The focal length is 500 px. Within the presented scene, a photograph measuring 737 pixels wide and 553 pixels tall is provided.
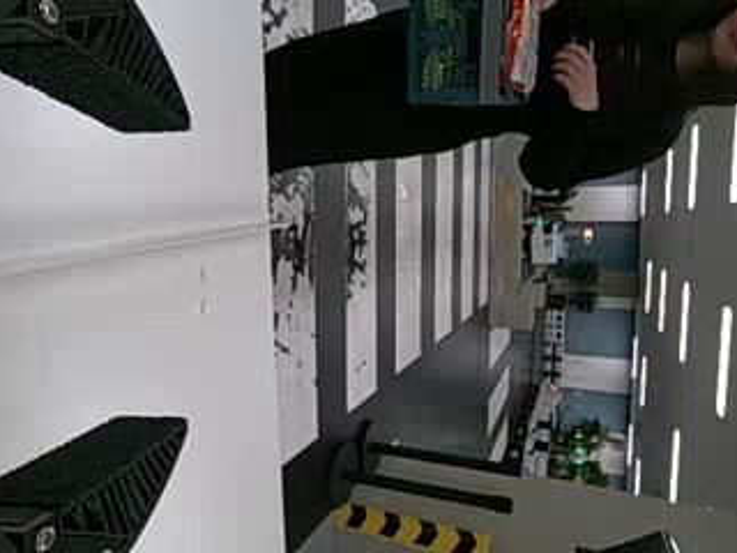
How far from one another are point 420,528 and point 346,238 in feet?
4.893

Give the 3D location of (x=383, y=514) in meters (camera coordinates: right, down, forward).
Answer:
(0.076, 1.212, 2.533)

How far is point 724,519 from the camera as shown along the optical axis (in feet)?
8.226

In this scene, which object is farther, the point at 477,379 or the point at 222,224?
the point at 477,379

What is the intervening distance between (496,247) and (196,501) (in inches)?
253.06

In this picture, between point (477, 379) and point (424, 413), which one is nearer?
point (424, 413)

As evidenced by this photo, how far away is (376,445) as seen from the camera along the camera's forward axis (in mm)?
2939

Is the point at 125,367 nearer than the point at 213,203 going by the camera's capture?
Yes

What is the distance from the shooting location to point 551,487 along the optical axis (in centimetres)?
283.6

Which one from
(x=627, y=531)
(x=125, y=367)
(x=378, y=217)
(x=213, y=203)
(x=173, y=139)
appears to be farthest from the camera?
(x=378, y=217)

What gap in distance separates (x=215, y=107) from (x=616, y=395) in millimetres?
12787

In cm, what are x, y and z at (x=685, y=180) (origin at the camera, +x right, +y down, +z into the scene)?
(512.5, -155.3, 794.5)

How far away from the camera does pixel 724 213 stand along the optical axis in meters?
5.779

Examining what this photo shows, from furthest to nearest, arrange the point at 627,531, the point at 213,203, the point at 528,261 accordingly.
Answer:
1. the point at 528,261
2. the point at 627,531
3. the point at 213,203

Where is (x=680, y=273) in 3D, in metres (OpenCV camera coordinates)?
(5.088, -0.059, 8.020)

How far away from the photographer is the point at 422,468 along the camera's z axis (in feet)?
10.386

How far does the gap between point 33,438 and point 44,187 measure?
208 millimetres

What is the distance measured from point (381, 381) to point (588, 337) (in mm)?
10133

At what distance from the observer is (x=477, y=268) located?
576.5cm

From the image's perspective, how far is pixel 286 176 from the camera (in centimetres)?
208.5

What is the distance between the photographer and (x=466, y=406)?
5414 millimetres

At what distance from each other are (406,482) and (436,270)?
6.734 feet

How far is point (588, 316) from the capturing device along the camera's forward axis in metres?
11.853
